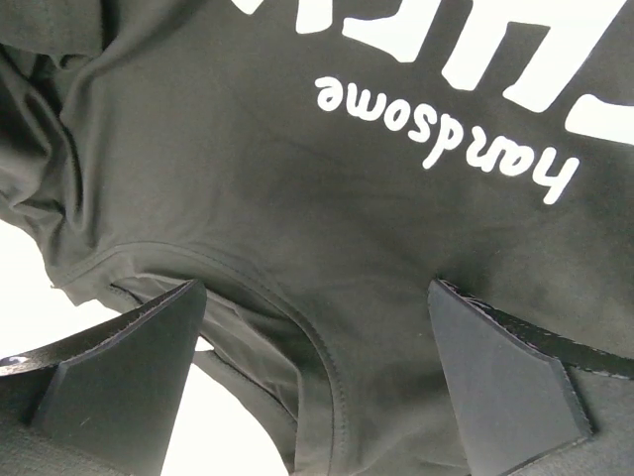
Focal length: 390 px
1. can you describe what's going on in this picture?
a dark piece of clothing with white printing is spread out on a white surface, with some folds and bunched fabric on the left. the word "handsome" shows upside down, with bigger letters cut off at the top edge. two dark gripper fingers reach in from the bottom.
2. What's the z-distance of pixel column 146, row 208 from the camera?
Looks like 20.6 centimeters.
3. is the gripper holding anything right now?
no, its fingers are apart with nothing gripped between them
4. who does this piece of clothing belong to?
can't tell from the photo
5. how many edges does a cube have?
twelve
